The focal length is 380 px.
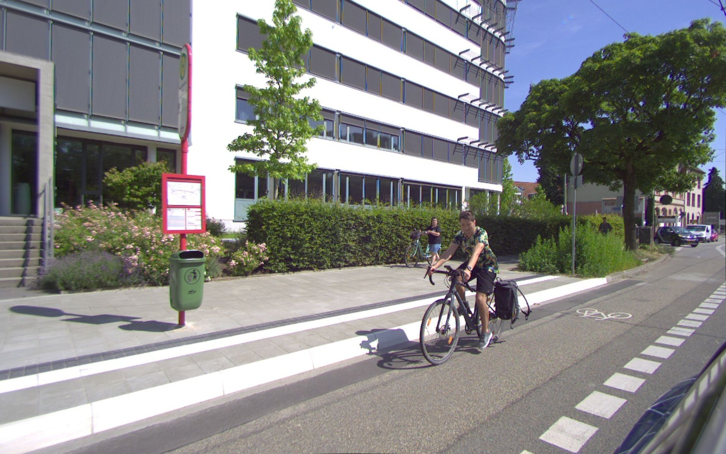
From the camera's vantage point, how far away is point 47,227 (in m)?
7.60

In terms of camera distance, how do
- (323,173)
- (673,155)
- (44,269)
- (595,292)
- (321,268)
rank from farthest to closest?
(323,173) → (673,155) → (321,268) → (595,292) → (44,269)

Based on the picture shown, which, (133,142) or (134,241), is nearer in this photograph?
(134,241)

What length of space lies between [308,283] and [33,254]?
5954 millimetres

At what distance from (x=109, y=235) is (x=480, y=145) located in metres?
26.7

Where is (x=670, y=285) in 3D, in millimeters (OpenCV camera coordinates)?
(7872, 1528, 9453)

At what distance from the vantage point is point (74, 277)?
22.0 ft

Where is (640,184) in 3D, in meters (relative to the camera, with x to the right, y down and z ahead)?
(14.16, -1.83, 18.81)

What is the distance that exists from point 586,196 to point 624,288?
198 ft

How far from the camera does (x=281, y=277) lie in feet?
29.0

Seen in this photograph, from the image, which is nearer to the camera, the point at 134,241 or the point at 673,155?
the point at 134,241

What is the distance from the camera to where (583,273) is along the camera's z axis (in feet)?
33.8

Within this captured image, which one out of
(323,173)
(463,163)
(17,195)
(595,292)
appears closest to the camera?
(595,292)

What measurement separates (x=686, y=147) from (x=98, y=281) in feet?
69.3

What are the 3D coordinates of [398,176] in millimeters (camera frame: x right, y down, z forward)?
(2516, -2768, 23463)

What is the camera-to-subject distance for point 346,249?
429 inches

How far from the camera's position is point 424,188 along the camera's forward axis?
3030cm

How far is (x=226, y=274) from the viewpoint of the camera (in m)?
8.70

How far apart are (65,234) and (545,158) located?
21097 mm

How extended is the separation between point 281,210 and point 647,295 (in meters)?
8.50

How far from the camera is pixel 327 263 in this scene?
1049 cm

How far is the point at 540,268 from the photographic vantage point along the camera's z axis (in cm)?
1119

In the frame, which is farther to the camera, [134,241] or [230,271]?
[230,271]
